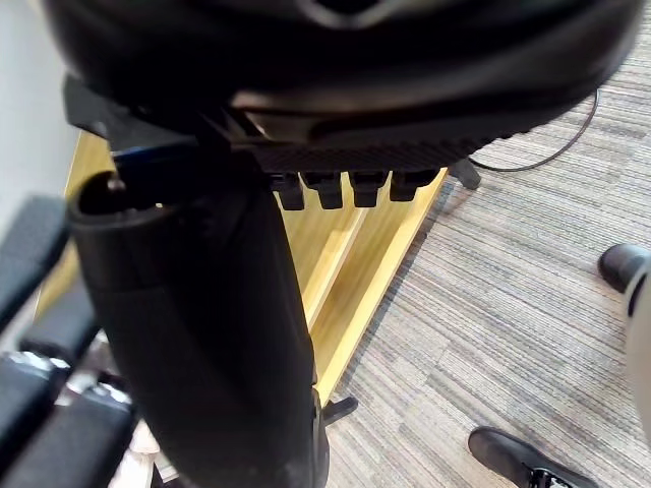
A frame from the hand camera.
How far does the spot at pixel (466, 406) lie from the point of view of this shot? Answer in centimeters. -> Roughly 55.5 cm from the viewpoint.
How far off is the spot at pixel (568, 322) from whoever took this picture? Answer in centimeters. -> 48.9 cm.
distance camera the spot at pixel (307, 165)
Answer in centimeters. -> Somewhere near 6.3 cm.
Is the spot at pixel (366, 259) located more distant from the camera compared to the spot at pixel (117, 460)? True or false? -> True
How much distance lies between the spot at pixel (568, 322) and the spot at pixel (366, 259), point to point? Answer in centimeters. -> 33.8 cm or so.
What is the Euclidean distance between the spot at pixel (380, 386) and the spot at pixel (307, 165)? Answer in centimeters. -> Somewhere around 67.3 cm.
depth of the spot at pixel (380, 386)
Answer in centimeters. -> Approximately 65.1 cm.
